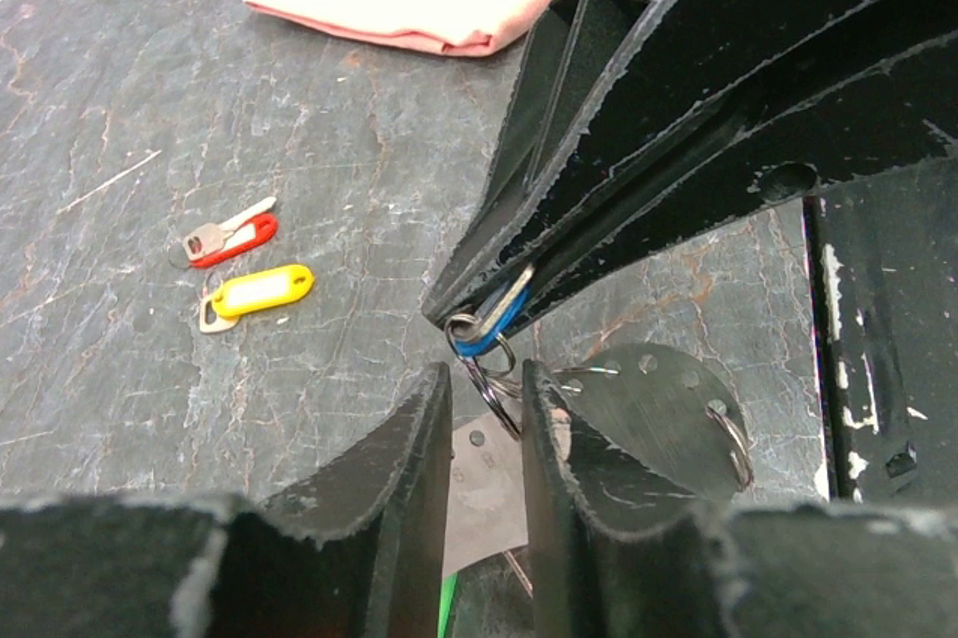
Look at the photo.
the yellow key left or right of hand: Left.
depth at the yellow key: 0.303 m.
